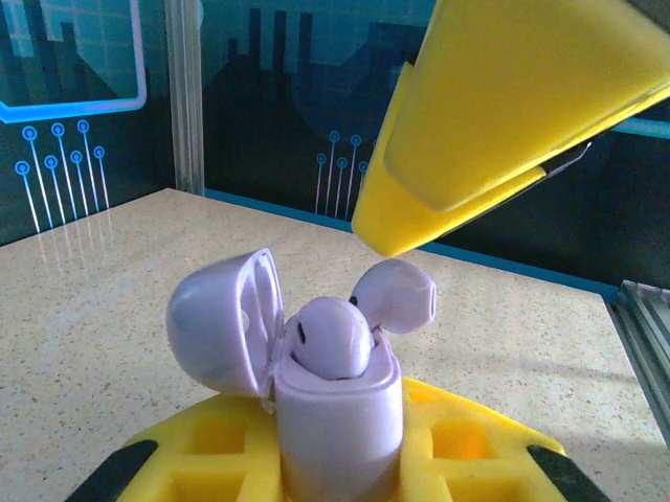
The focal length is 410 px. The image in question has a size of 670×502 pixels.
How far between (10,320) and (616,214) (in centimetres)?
70.8

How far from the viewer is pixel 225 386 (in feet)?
0.197

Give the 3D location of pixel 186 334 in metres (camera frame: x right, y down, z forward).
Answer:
(-0.021, 0.012, 0.059)

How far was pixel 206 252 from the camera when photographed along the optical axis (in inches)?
20.79

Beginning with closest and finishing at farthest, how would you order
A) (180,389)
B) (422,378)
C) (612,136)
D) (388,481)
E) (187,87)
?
(388,481), (180,389), (422,378), (612,136), (187,87)

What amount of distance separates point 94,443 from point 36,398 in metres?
0.068

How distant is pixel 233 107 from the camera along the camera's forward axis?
2.265 feet

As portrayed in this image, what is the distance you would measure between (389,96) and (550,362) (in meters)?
0.412

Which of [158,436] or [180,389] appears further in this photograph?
[180,389]

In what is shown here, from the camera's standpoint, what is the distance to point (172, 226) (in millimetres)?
586

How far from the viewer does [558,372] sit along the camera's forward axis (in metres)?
0.382

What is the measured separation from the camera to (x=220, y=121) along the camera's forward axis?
0.711 metres

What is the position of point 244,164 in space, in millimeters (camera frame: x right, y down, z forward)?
(-161, -153, 726)

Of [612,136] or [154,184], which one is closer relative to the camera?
[612,136]

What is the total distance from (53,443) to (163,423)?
272 mm

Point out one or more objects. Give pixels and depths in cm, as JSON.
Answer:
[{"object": "lavender charging case", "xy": [335, 418], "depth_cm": 5.6}]

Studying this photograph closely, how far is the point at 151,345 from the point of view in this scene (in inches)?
14.18

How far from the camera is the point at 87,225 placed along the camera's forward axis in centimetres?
56.0
